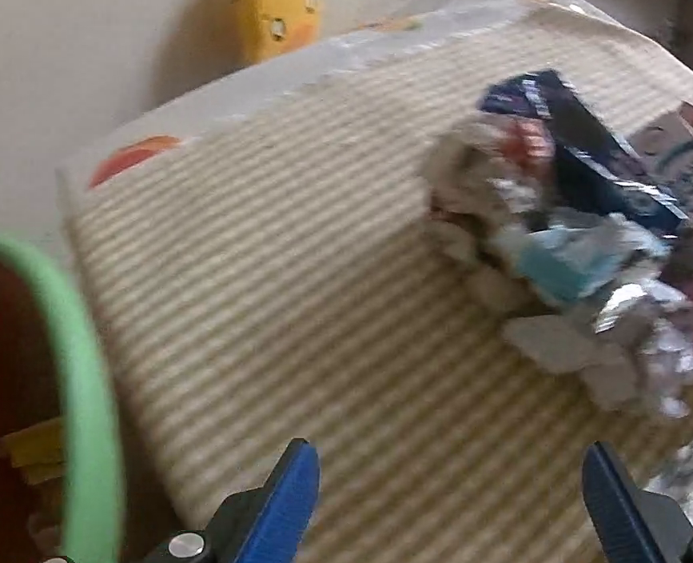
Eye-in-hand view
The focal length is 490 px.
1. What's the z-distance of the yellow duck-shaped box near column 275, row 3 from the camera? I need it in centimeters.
Approx. 58.9 centimeters.
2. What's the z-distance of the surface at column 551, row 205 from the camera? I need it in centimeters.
Approx. 20.7 centimeters.
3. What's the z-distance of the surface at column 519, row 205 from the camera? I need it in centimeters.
Approx. 19.8 centimeters.
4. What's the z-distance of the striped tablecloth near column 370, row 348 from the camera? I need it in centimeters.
Approx. 22.1 centimeters.
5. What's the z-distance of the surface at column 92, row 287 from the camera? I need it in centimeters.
Approx. 24.1 centimeters.
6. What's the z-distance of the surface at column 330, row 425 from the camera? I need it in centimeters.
Approx. 20.2 centimeters.
